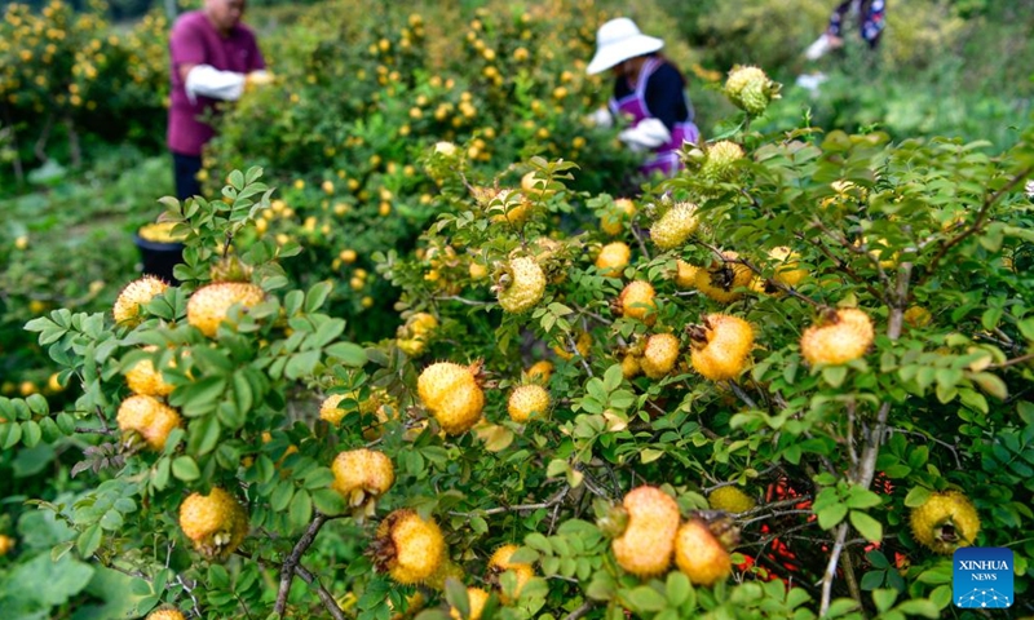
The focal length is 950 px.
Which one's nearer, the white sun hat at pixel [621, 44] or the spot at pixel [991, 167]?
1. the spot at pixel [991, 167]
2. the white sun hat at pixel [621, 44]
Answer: 1.
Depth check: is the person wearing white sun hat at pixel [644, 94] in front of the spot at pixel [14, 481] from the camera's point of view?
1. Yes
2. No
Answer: 2.
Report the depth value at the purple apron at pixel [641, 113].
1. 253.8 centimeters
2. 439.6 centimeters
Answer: 2.
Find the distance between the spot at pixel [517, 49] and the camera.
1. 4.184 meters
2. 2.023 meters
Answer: 1.
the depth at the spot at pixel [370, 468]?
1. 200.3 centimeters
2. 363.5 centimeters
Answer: 1.
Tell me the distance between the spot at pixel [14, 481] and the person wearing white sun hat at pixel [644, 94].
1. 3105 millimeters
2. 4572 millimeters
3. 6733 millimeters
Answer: 1.
